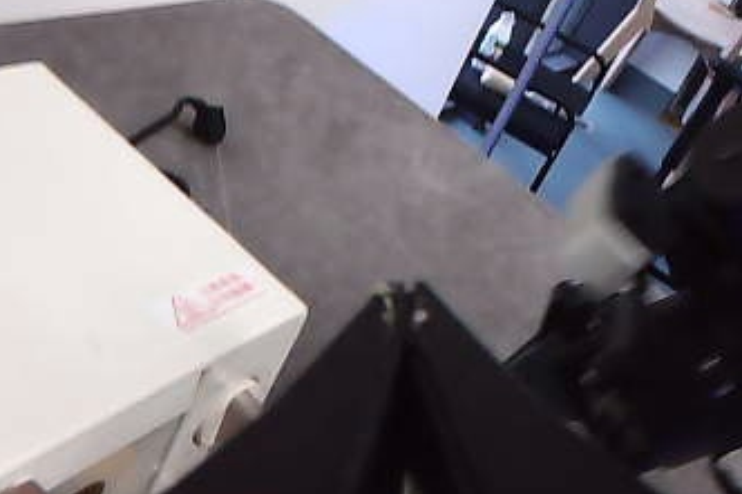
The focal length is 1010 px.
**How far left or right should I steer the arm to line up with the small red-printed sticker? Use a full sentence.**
Lining my fingers up with the small red-printed sticker takes a sideways move of 80 millimeters left.

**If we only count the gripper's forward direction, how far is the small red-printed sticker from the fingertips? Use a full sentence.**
Looking down the gripper's axis, the fingertips are behind the small red-printed sticker by 274 millimeters.

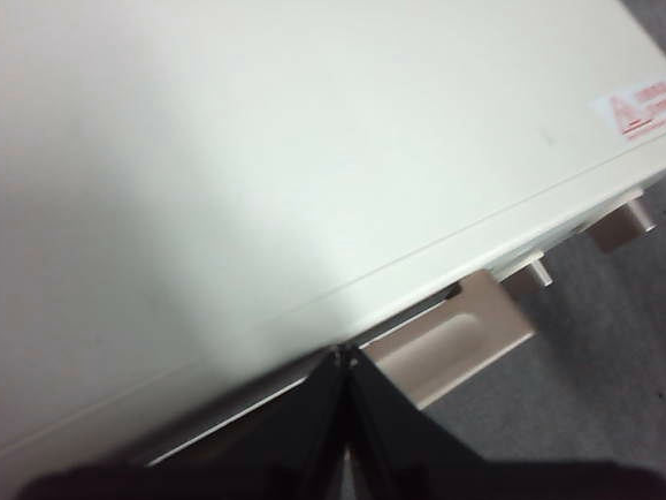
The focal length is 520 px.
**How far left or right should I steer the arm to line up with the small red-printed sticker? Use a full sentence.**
Lining my fingers up with the small red-printed sticker takes a sideways move of 117 millimeters right.

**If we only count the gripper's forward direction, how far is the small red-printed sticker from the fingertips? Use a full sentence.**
Looking down the gripper's axis, the fingertips are behind the small red-printed sticker by 115 millimeters.

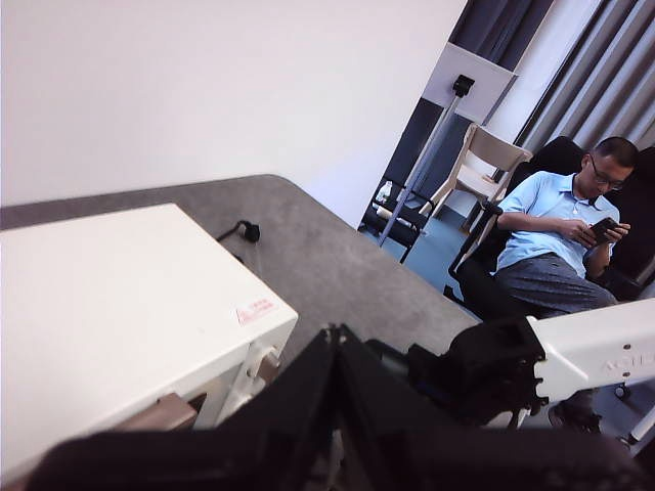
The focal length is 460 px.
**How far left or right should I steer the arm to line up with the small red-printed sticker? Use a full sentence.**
Lining my fingers up with the small red-printed sticker takes a sideways move of 80 millimeters left.

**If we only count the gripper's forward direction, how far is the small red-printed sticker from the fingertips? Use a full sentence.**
Looking down the gripper's axis, the fingertips are behind the small red-printed sticker by 272 millimeters.

